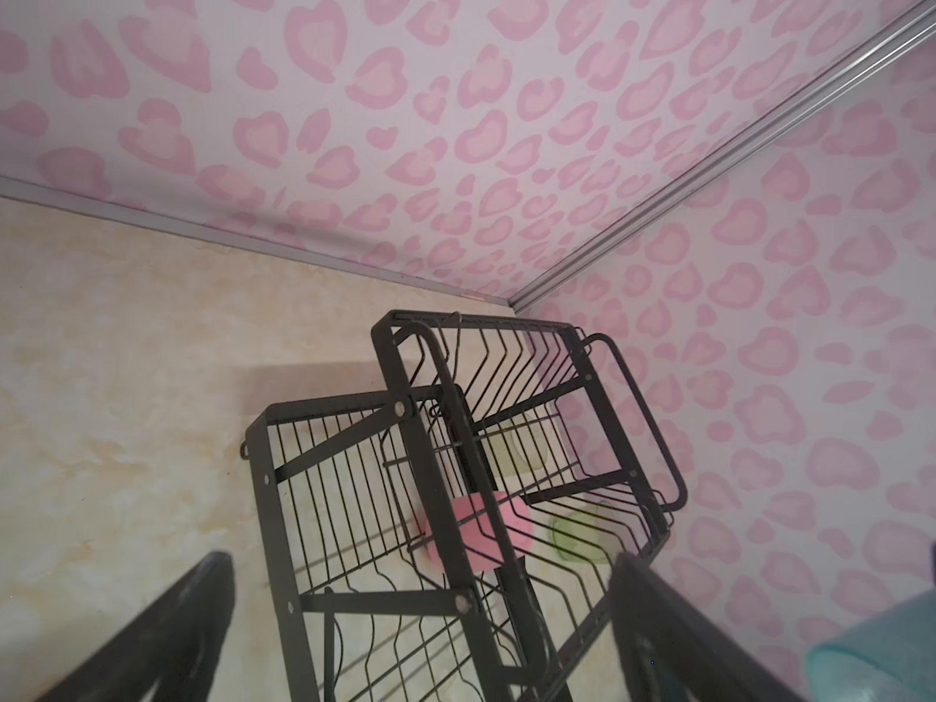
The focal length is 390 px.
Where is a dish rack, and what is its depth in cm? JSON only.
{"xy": [382, 639], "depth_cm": 40.0}
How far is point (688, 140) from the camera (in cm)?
61.7
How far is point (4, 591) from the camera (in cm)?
26.0
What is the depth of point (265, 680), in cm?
32.9
